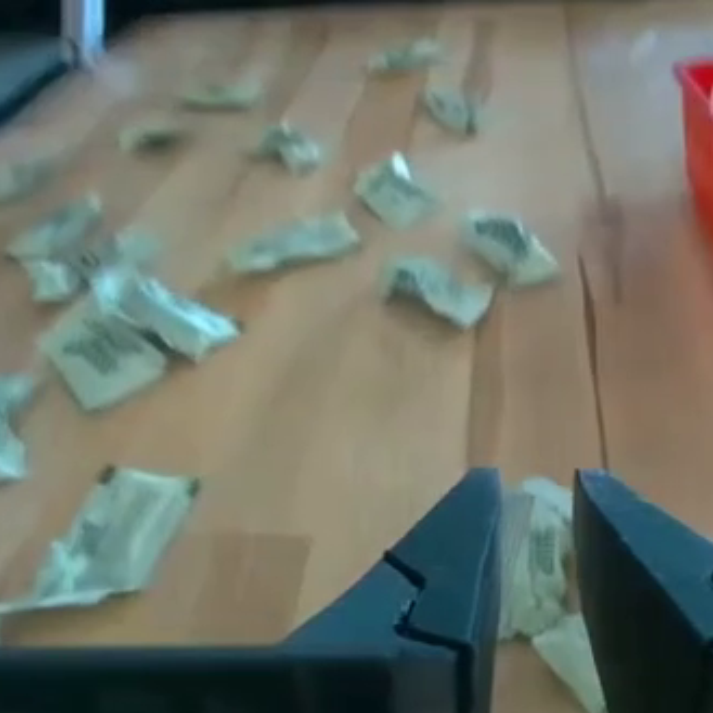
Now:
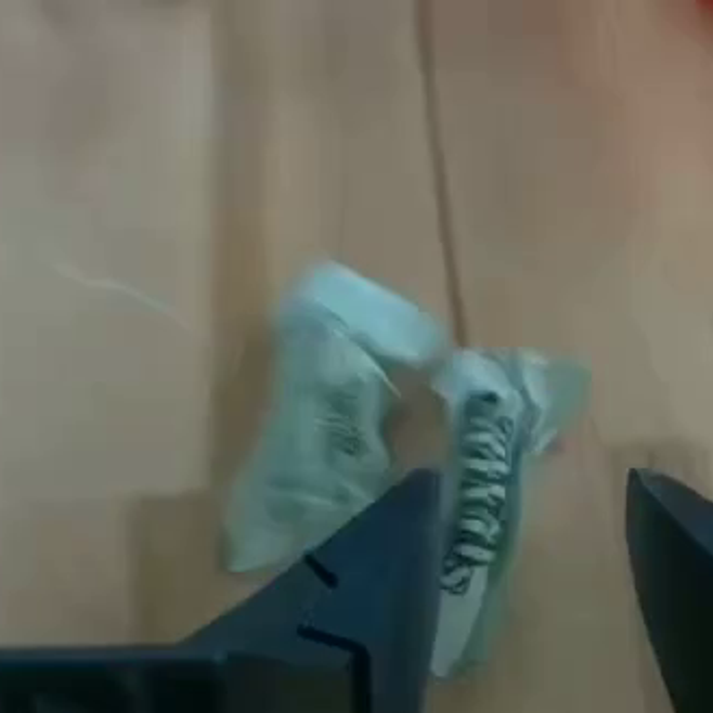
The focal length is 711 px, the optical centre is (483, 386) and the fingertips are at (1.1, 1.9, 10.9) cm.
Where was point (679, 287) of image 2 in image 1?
out of view
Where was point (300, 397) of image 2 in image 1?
[521, 536]
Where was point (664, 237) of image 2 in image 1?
out of view
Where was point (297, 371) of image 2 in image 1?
[517, 522]
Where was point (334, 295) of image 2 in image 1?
[538, 488]
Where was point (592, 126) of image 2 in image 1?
[700, 413]
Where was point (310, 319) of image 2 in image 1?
[526, 495]
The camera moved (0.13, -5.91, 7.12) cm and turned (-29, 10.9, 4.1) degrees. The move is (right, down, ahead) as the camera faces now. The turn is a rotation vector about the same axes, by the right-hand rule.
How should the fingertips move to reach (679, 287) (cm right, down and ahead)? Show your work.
Match in image 1: out of view, so can't triangulate
Depth ≈ 13.8 cm
Right of the camera = (x - centre x) × depth / focal length = (679 - 483) × 13.8 / 711 = 3.8 cm
Down from the camera = (y - centre y) × depth / focal length = (287 - 386) × 13.8 / 711 = -1.9 cm
Offset = (right, down, depth) - fingertips = (3.8, -1.9, 13.8) - (1.1, 1.9, 10.9) = (2.7, -3.8, 2.9) cm
Would the fingertips close on that exact spot? no
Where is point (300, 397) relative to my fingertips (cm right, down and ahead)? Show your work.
Match in image 1: (521, 536)
Lens distortion: small
Corrected for the turn = (521, 536) rotated by (29, -10.9, -4.1) degrees = (379, 168)
Disparity in y = 168 - 397 = -229 px
Pixels from centre = 168 - 386 = -218 px
Depth = (focal length × move down - pixels from centre × move ahead) / disparity = (711 × (-5.91) - (-218) × 7.12) / (-229) = (-4202.01 - (-1552.16)) / (-229) = -2649.85 / (-229) = 11.6 cm
Right of the camera = (x - centre x) × depth / focal length = (300 - 483) × 11.6 / 711 = -3.0 cm
Down from the camera = (y - centre y) × depth / focal length = (397 - 386) × 11.6 / 711 = 0.2 cm
Offset = (right, down, depth) - fingertips = (-3.0, 0.2, 11.6) - (1.1, 1.9, 10.9) = (-4.1, -1.7, 0.7) cm
Would the fingertips close on that exact spot? maybe
